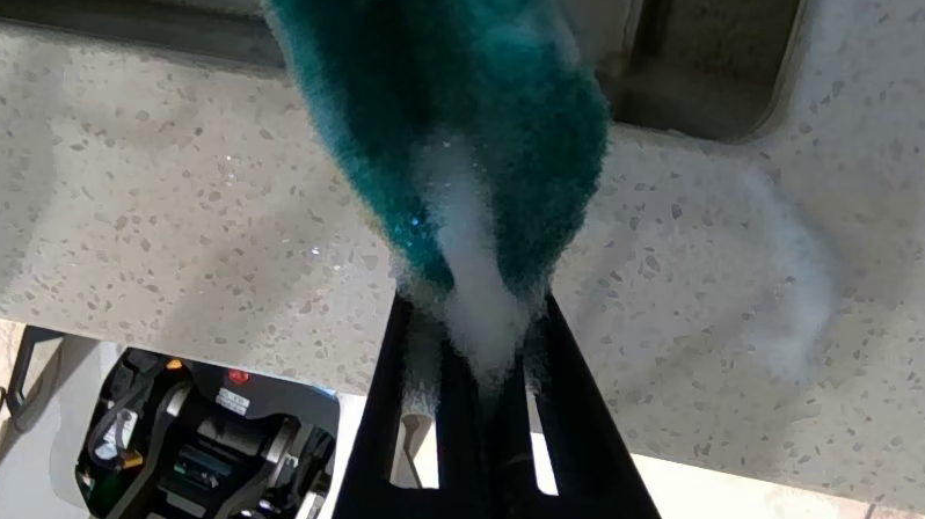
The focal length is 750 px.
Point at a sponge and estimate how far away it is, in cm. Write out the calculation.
Pixel: (443, 74)
Opposite edges: (325, 148), (579, 52)
Apparent size = sqrt((579 - 325)**2 + (148 - 52)**2) = 272 px
Real size ~ 3.2 cm
Depth = focal length * real size / apparent size = 750 * 3.2 / 272 = 8.8 cm
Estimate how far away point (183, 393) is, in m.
1.055
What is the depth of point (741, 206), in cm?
22.3
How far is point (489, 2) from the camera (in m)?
0.082
